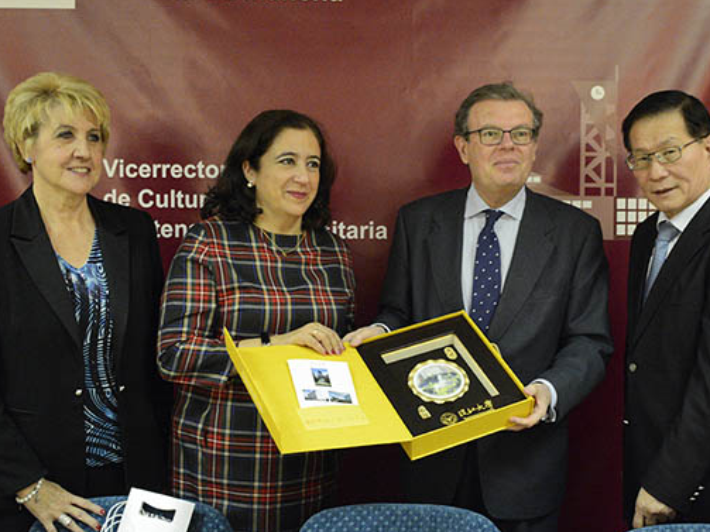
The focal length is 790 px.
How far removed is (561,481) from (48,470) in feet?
4.83

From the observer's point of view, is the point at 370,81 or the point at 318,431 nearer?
the point at 318,431

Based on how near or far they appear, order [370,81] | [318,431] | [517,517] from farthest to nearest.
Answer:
[370,81], [517,517], [318,431]

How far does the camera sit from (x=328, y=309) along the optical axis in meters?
2.40

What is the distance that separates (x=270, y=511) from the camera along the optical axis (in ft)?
7.77

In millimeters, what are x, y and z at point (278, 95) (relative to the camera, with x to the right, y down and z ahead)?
(-282, -641, 3000)

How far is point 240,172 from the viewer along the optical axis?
97.1 inches

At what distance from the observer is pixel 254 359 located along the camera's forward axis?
209 centimetres

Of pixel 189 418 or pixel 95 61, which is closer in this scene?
pixel 189 418

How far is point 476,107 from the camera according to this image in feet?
7.89

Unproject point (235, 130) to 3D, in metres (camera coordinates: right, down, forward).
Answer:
(-0.45, -0.51, 3.03)

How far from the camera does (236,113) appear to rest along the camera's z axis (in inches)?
119

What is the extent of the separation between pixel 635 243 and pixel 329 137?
122cm

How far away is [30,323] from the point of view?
229 centimetres

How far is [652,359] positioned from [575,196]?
37.2 inches

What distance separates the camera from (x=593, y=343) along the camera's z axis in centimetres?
229

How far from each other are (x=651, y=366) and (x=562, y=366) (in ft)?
0.81

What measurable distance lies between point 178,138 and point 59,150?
0.75 m

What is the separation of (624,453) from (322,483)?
921 mm

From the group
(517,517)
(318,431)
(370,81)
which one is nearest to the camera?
(318,431)

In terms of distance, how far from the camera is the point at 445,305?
237 cm

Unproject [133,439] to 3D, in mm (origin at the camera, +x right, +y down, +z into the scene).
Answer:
(-642, 507, 2410)

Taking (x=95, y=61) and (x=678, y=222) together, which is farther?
(x=95, y=61)
